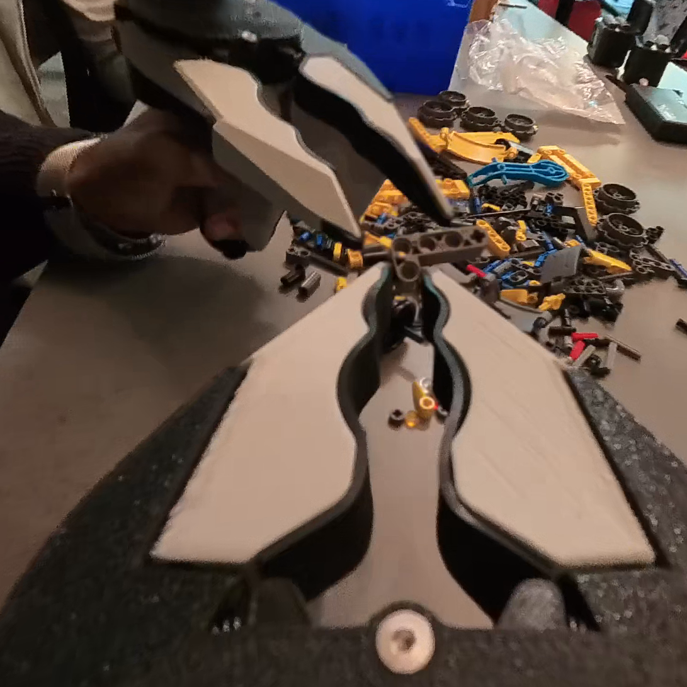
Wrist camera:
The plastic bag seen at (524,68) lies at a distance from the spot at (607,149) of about 0.128 m.
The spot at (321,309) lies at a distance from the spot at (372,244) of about 0.226 m.
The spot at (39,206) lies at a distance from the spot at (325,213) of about 0.208 m.
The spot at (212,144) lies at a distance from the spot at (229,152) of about 0.009 m.
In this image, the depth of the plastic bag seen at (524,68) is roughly 0.514 m.
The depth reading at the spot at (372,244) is 0.331 m.
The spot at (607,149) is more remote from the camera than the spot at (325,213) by 0.317 m.
